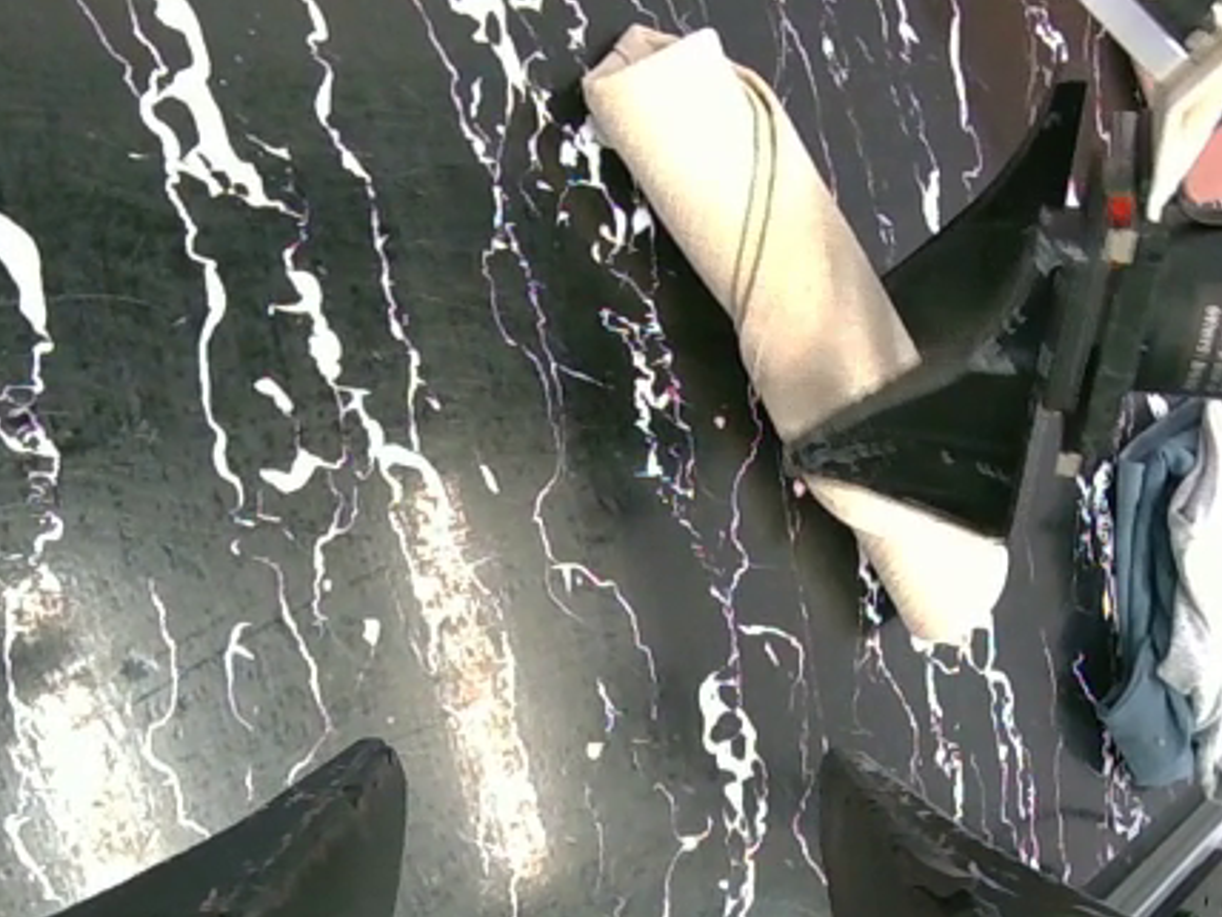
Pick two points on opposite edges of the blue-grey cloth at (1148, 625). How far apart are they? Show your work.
Actual size ≈ 20.1 cm
Endpoints: (1145, 787), (1154, 424)
Size in pixels = √((1154 − 1145)² + (787 − 424)²) = 363 px
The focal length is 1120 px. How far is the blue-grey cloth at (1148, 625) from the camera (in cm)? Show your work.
Depth = focal length × actual size ÷ size in pixels = 1120 × 20.1 ÷ 363 = 62.0 cm
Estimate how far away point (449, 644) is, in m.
0.327
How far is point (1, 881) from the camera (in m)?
0.250
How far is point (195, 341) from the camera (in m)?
0.275
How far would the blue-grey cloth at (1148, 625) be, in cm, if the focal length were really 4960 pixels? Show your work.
Depth = focal length × actual size ÷ size in pixels = 4960 × 20.1 ÷ 363 = 274.6 cm
